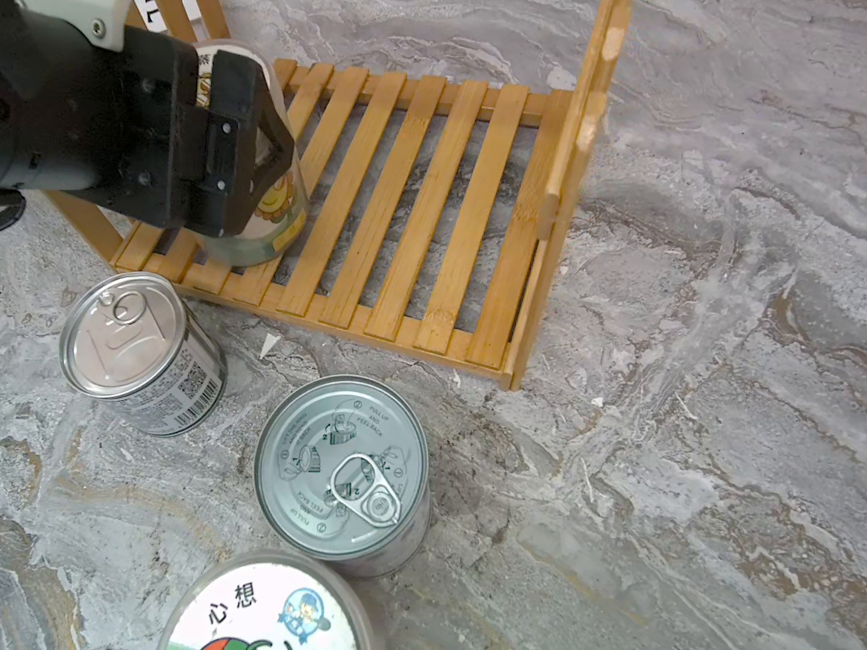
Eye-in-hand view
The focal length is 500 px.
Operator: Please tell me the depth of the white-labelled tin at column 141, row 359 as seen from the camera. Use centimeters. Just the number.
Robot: 27.6
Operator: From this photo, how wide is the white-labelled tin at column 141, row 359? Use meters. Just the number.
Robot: 0.067
